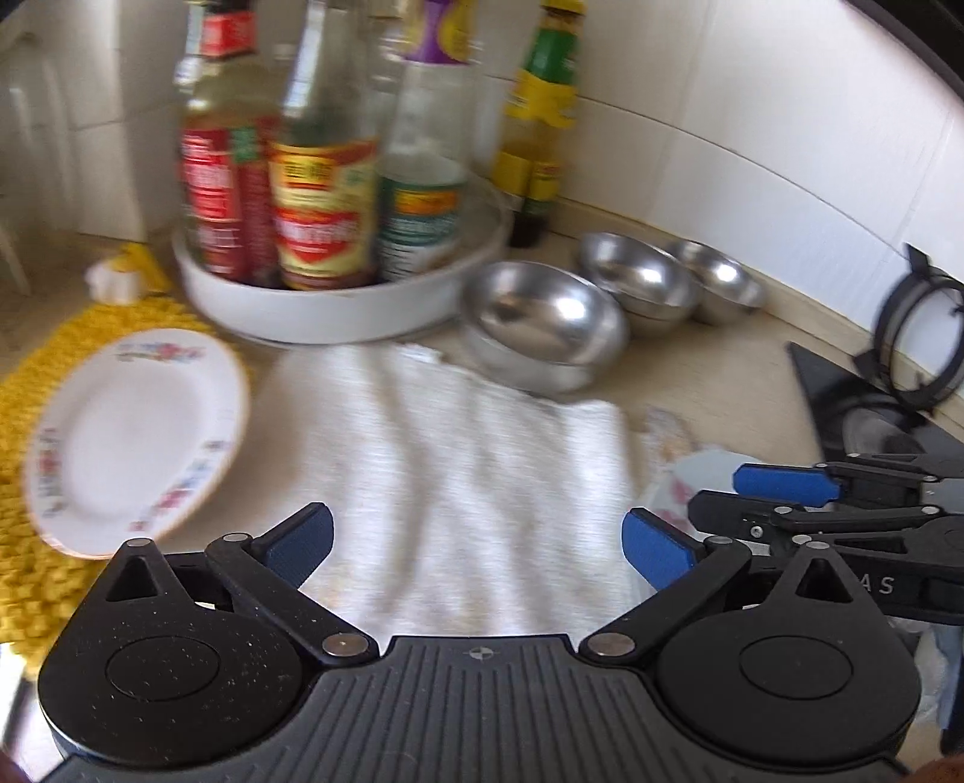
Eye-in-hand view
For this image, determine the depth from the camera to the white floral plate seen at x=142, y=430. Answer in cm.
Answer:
22.1 cm
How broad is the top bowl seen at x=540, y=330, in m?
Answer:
0.109 m
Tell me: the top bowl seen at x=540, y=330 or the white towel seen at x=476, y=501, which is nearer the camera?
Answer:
The white towel
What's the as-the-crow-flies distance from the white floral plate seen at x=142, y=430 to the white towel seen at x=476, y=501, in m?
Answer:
0.214 m
